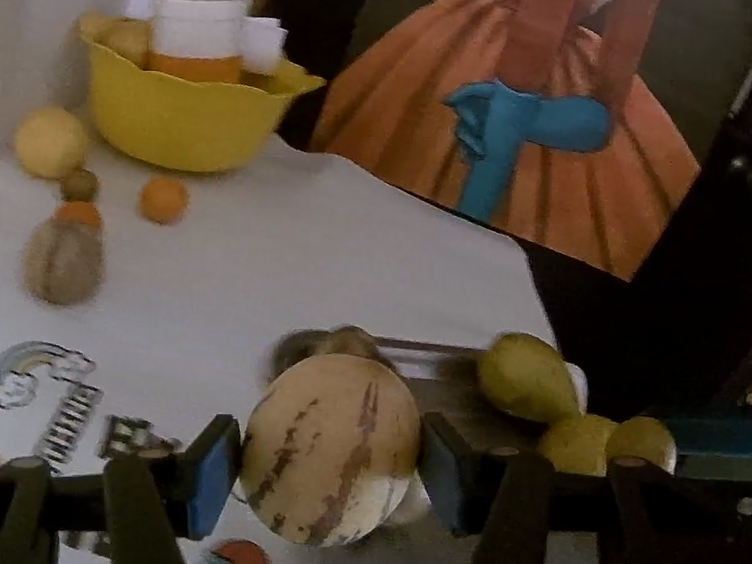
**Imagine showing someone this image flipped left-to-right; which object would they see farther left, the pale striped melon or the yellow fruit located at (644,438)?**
the yellow fruit

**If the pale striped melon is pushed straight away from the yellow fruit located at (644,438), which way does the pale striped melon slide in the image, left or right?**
left

